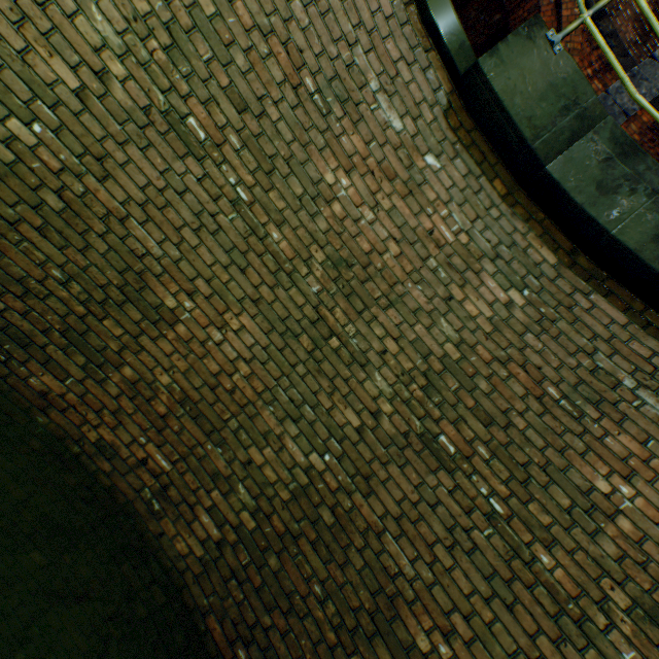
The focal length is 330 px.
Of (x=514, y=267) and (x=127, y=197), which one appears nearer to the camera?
(x=127, y=197)

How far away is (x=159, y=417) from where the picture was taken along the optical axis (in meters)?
2.74

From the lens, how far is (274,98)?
2504mm

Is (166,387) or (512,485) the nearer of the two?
(512,485)

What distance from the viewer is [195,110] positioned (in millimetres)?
2373

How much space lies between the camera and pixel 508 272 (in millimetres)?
2861

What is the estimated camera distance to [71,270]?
8.06ft

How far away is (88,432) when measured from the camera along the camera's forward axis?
2.70 metres

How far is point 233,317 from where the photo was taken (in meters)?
2.76

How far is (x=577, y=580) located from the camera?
2.16 meters

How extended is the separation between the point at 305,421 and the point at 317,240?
154 centimetres

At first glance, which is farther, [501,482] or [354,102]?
[354,102]

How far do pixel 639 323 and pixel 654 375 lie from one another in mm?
421

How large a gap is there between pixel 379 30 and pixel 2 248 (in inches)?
126

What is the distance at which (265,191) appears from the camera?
2648 mm

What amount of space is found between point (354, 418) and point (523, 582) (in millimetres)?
1559

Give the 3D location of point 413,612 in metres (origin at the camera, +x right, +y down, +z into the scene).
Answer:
(0.59, 1.99, 2.32)

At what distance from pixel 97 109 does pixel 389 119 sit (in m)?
2.14

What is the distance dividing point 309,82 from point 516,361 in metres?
2.76

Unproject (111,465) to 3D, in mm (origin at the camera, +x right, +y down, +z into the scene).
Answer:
(-1801, 1128, 2725)

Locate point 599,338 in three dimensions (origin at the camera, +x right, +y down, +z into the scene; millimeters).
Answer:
(2184, 71, 2662)
